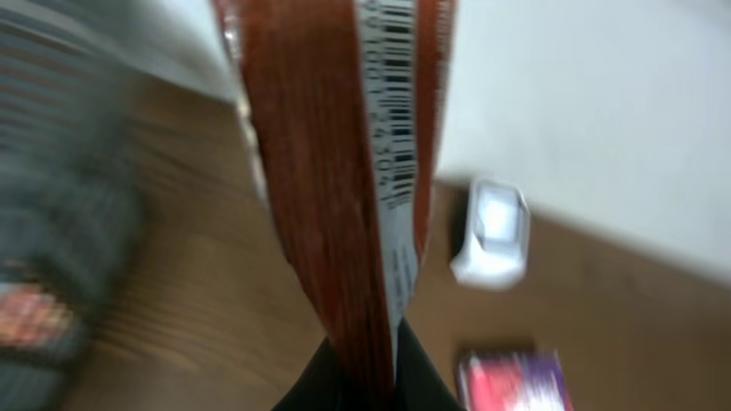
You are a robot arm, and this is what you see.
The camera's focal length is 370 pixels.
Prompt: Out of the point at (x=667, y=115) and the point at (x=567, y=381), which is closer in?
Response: The point at (x=667, y=115) is closer to the camera.

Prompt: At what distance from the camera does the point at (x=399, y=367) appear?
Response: Estimated at 0.067 metres.

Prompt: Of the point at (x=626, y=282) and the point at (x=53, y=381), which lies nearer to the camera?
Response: The point at (x=53, y=381) sits closer.

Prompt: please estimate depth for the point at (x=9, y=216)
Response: The point at (x=9, y=216) sits about 0.358 metres away.

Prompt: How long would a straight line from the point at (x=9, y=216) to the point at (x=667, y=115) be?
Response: Around 0.714 metres.

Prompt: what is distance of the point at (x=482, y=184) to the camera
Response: 0.572 metres or so.

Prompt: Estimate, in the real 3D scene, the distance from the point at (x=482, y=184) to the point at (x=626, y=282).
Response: 0.352 metres or so.

